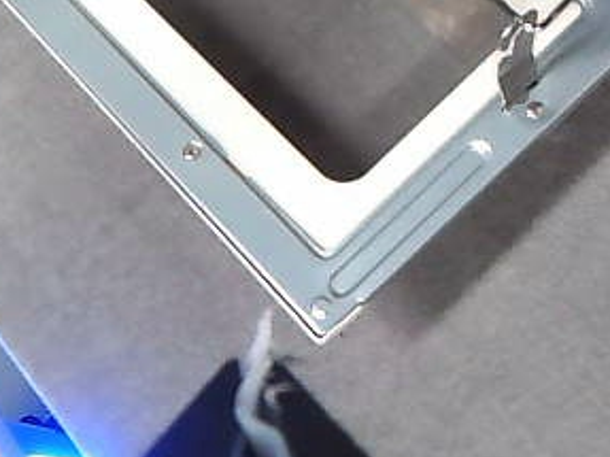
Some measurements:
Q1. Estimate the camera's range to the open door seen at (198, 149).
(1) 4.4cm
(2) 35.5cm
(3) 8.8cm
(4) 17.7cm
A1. 2

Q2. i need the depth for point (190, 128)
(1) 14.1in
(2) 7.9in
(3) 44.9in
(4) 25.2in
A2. 1

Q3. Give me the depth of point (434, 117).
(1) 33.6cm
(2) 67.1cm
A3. 1

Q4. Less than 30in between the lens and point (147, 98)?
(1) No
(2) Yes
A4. 2

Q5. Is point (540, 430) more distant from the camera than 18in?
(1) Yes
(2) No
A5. 2

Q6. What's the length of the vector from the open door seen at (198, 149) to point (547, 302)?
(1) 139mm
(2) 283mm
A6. 1

